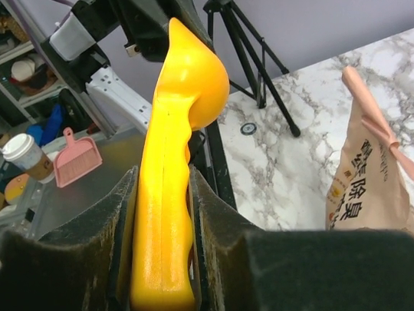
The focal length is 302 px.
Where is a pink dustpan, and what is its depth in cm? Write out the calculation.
Position in the image: (77, 160)
Endpoints: (53, 165), (93, 140)
Size in the image = √((93 − 53)² + (165 − 140)²) = 47 px
True size ≈ 14.3 cm
Distance = focal length × true size ÷ size in the image = 302 × 14.3 ÷ 47 = 91.9 cm
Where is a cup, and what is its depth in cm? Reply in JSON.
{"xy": [22, 153], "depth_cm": 80.3}
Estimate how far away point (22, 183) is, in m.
2.013
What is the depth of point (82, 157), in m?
0.884
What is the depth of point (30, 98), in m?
2.451
